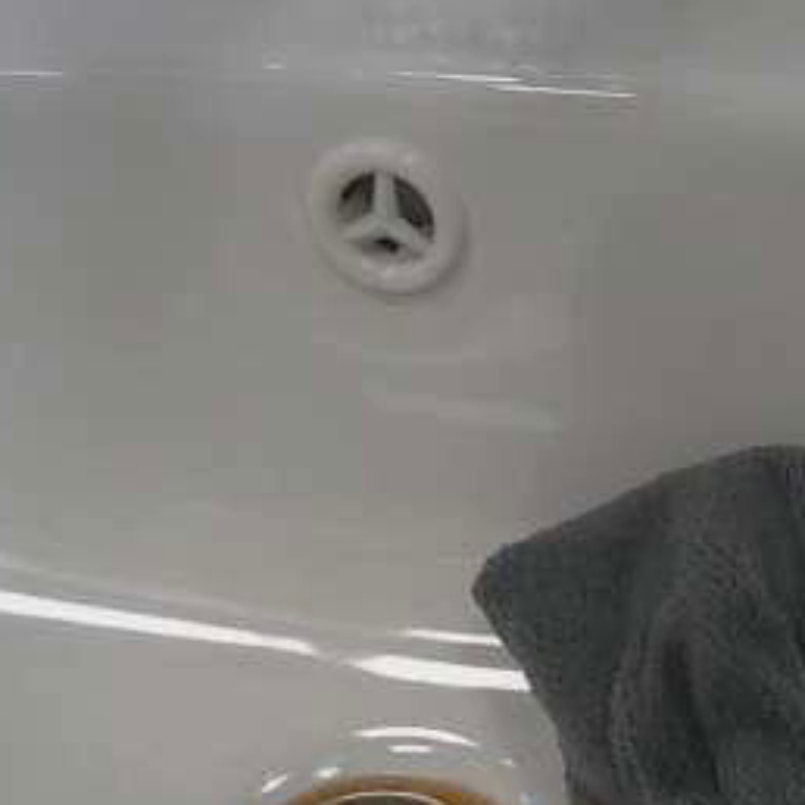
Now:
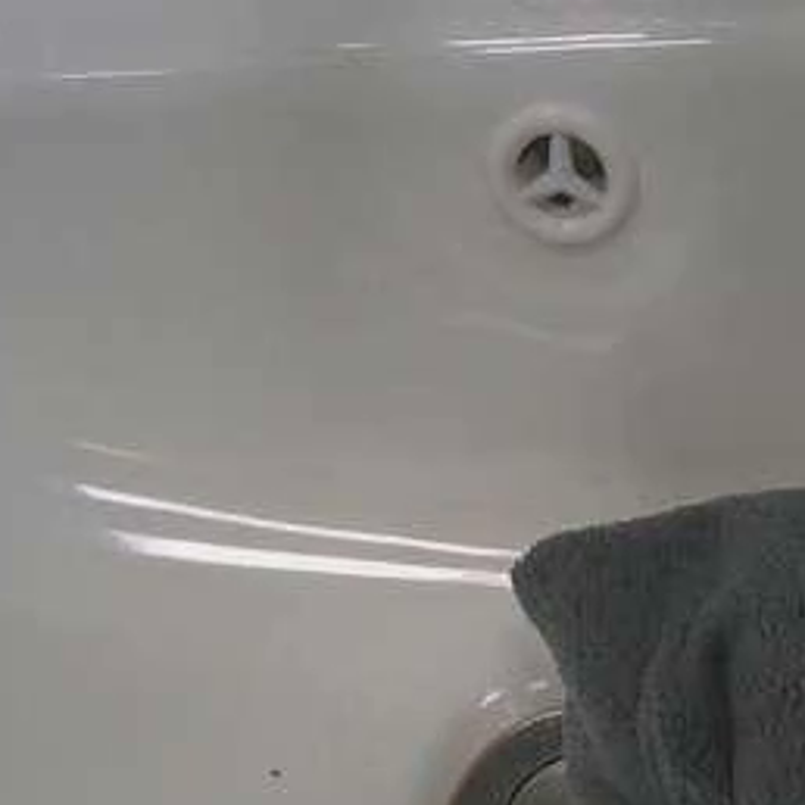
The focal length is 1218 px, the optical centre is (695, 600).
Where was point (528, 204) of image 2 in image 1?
[350, 246]
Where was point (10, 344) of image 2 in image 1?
out of view
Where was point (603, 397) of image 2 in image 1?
[429, 460]
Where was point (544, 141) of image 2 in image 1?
[368, 181]
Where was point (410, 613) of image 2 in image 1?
[206, 681]
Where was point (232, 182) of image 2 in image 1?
[30, 196]
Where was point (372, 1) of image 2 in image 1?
[201, 19]
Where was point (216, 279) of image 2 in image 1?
[9, 301]
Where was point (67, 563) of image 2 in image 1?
out of view
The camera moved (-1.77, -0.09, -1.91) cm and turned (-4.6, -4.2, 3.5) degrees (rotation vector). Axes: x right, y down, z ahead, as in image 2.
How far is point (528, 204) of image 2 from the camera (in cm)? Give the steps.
In image 1: (350, 246)
Lens distortion: small
Corrected for the turn = (350, 246) rotated by (4.6, 4.2, -3.5) degrees = (413, 164)
Parallax in x = 413 - 528 = -115 px
Pixels from centre = 413 - 695 = -282 px
Depth = (focal length * move right - pixels from centre * move ahead) / parallax = (1218 * (-1.77) - (-282) * (-1.91)) / (-115) = (-2155.86 - 538.62) / (-115) = -2694.48 / (-115) = 23.4 cm
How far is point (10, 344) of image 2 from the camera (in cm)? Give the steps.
In image 1: out of view, so can't triangulate
Depth by eye: about 26.8 cm
